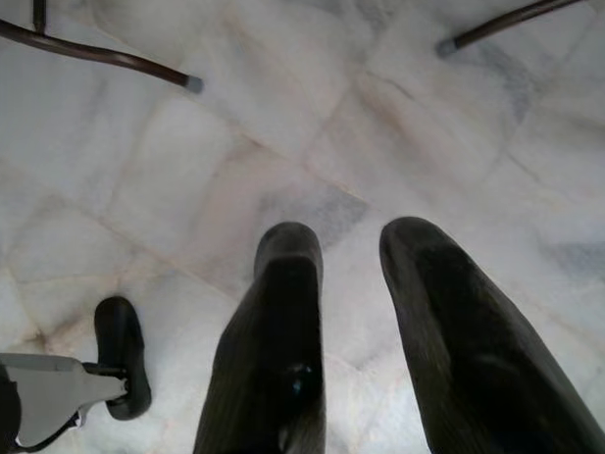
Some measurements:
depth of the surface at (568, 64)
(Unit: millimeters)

681 mm

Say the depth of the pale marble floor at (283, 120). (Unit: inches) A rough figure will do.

27 in

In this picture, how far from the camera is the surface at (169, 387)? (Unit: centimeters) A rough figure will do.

65 cm

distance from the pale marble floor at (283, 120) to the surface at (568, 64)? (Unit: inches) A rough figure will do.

20 in

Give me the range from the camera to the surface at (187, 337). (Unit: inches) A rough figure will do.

26 in

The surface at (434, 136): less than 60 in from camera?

yep

